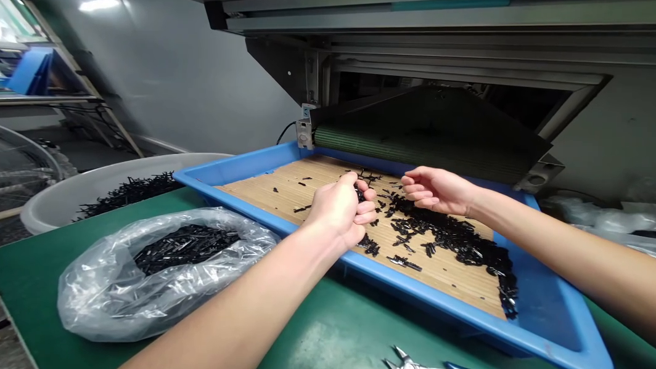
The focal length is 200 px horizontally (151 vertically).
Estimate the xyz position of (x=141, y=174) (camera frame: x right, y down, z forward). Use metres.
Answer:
(-0.687, -0.050, 0.827)

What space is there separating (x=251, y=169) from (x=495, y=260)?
50.5 cm

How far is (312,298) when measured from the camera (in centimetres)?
24.3

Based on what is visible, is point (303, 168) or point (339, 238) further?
point (303, 168)

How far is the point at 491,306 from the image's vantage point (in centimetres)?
20.4

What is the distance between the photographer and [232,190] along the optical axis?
408 millimetres

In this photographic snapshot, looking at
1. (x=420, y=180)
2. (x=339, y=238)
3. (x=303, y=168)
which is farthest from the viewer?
(x=303, y=168)

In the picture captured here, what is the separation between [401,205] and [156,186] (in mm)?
866

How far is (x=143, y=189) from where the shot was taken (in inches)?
30.68

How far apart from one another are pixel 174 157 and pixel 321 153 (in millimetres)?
796

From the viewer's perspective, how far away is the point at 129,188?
796 millimetres

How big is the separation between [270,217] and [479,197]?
276mm

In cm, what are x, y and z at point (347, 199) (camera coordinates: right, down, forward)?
(2.1, 2.1, 20.4)

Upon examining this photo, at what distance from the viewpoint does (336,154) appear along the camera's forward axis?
0.603 metres

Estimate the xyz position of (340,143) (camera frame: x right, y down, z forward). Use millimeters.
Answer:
(30, -122, 436)

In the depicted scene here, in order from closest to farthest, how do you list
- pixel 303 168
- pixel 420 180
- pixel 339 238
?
pixel 339 238 < pixel 420 180 < pixel 303 168

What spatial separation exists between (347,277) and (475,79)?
1.971ft

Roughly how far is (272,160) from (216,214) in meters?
0.261

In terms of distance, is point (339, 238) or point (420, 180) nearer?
point (339, 238)

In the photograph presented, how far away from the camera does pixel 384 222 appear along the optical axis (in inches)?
13.18

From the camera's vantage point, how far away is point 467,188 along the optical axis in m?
0.252

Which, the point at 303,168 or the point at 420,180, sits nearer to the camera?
the point at 420,180

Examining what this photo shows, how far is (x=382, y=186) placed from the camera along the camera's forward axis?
451 mm
